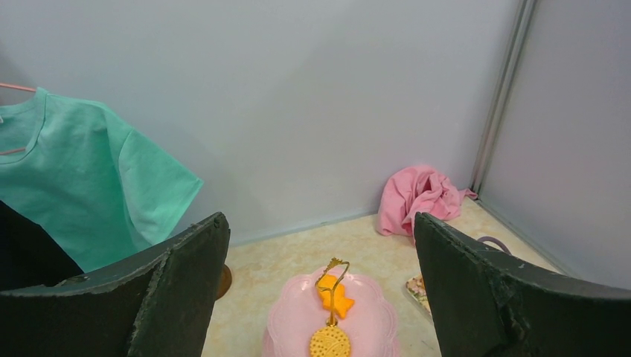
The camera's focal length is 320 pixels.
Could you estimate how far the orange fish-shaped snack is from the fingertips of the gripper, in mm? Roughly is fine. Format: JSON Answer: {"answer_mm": 292}
